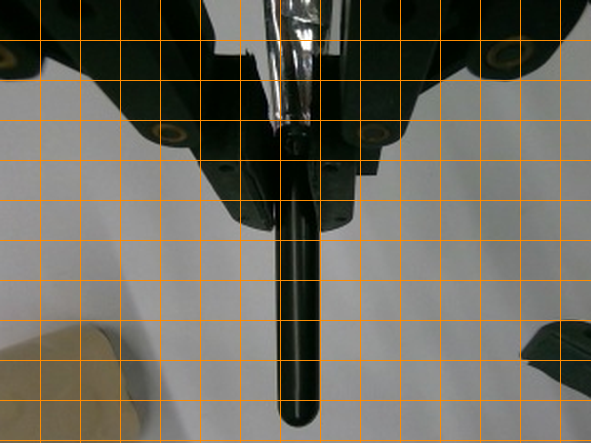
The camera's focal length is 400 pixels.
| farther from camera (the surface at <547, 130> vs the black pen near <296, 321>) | The surface at <547, 130> |
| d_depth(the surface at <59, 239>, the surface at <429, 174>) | 1.5 inches |
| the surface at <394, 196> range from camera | 8.5 inches |
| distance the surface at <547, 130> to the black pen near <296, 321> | 7.5 inches |
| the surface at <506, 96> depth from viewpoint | 8.1 inches |
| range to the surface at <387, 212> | 8.6 inches |
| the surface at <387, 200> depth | 8.6 inches |
